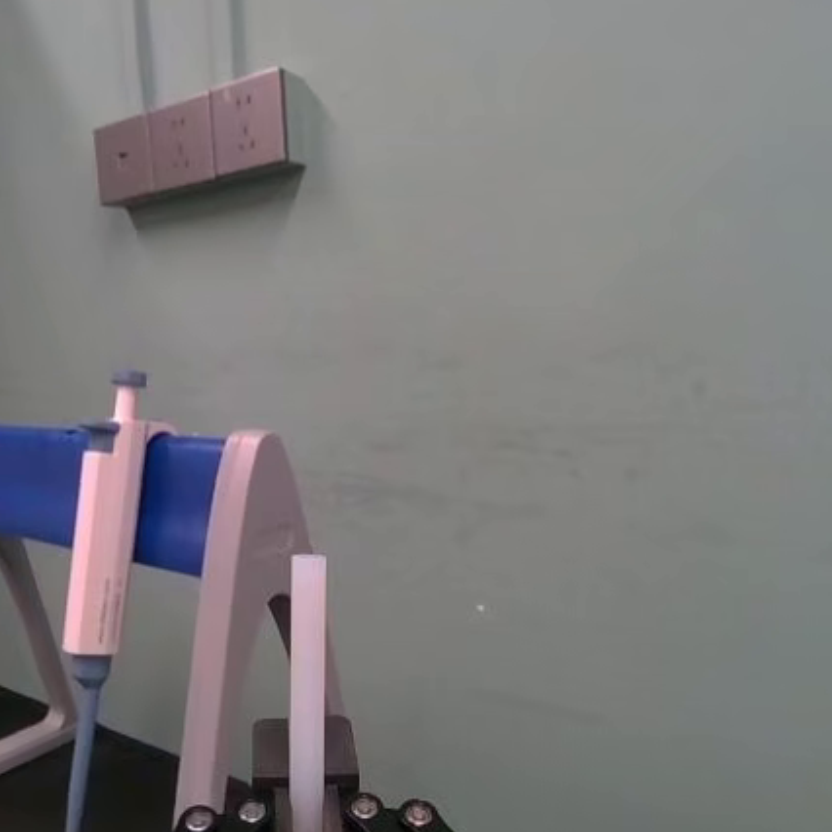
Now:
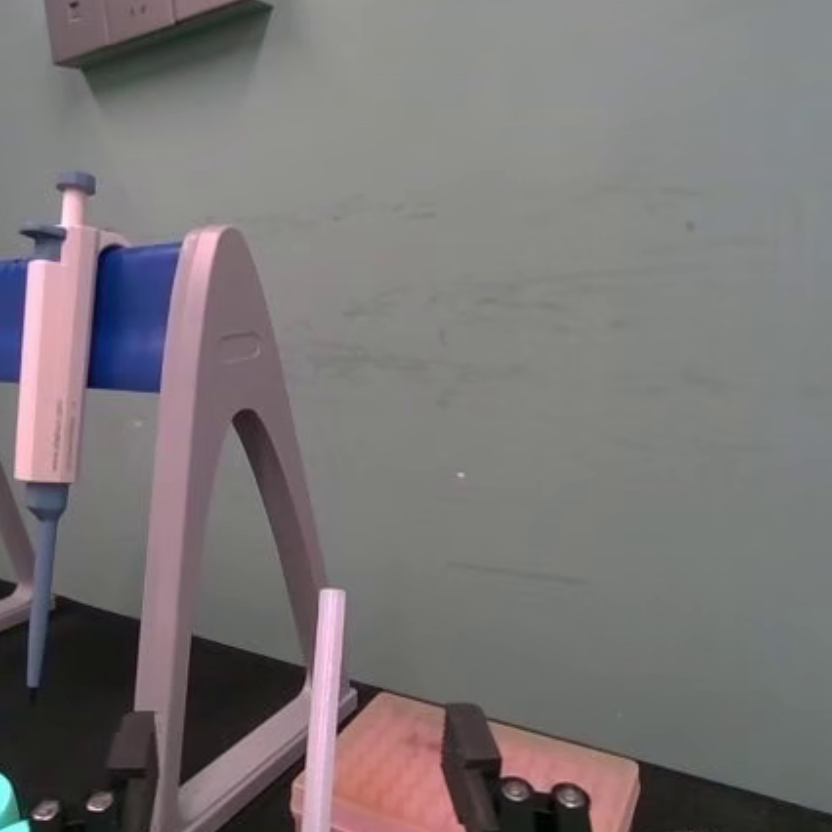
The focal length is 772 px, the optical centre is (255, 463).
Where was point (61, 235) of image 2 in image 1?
[114, 429]
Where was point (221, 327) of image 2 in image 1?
[258, 523]
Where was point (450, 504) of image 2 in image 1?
[469, 635]
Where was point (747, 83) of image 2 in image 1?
[745, 264]
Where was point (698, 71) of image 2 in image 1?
[699, 250]
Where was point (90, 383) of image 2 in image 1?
[135, 558]
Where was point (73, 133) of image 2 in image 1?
[115, 264]
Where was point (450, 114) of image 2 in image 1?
[469, 272]
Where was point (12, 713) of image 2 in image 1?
out of view
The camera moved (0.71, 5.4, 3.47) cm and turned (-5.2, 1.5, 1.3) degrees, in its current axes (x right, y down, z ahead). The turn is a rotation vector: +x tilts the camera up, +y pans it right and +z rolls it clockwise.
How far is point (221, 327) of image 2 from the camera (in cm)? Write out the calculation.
Match in image 1: (258, 523)
Lens distortion: small
With the camera's turn undone = (258, 523) rotated by (5.2, -1.5, -1.3) degrees = (238, 453)
Disparity in y = 453 − 327 = 126 px
Pixels from centre = 453 − 463 = -10 px
Depth = (focal length × move down − pixels from centre × move ahead) ÷ disparity = (772 × 5.4 − (-10) × 3.47) ÷ 126 = (4168.8 − (-34.7)) ÷ 126 = 4203.5 ÷ 126 = 33.4 cm
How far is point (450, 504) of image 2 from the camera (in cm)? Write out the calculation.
Match in image 1: (469, 635)
Lens distortion: small
With the camera's turn undone = (469, 635) rotated by (5.2, -1.5, -1.3) degrees = (447, 557)
Disparity in y = 557 − 504 = 53 px
Pixels from centre = 557 − 463 = 94 px
Depth = (focal length × move down − pixels from centre × move ahead) ÷ disparity = (772 × 5.4 − 94 × 3.47) ÷ 53 = (4168.8 − 326.18) ÷ 53 = 3842.62 ÷ 53 = 72.5 cm
